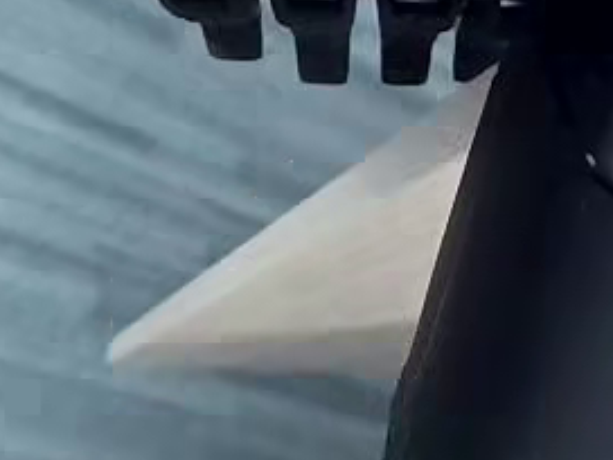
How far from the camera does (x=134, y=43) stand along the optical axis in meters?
0.720

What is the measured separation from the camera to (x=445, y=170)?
13.3 centimetres

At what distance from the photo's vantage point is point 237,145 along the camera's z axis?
0.735 m

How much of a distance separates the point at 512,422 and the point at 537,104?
0.025 meters

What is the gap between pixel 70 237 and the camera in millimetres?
656

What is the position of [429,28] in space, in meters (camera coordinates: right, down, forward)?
(0.021, -0.035, 0.113)

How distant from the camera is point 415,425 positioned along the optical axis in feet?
0.207

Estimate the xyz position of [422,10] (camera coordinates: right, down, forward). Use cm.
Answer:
(1.8, -3.5, 10.5)

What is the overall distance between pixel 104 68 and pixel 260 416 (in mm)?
373

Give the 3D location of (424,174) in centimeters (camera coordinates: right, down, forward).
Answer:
(2.5, -1.2, 14.1)

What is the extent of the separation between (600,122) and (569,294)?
0.041 feet

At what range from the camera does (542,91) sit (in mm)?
45

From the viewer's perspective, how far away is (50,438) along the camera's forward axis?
2.012ft

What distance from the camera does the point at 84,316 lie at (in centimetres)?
64.4

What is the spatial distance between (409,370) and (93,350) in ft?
2.003

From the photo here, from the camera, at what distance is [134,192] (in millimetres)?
685

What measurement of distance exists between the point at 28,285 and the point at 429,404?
626 mm

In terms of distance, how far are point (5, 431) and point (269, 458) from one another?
0.221 meters
